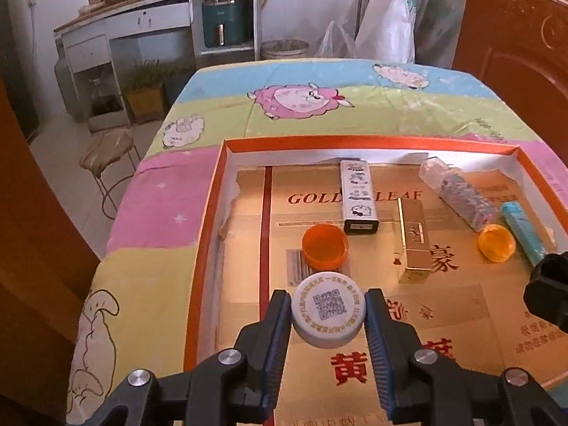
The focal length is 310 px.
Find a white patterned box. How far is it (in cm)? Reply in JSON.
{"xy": [358, 198], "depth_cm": 22.8}
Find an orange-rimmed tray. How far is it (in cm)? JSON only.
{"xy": [213, 220], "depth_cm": 20.1}
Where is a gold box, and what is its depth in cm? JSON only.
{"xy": [412, 240], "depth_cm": 19.5}
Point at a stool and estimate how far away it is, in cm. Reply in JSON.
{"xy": [108, 155], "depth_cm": 88.9}
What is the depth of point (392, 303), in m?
0.19
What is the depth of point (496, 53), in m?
0.70
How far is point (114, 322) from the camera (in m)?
0.16
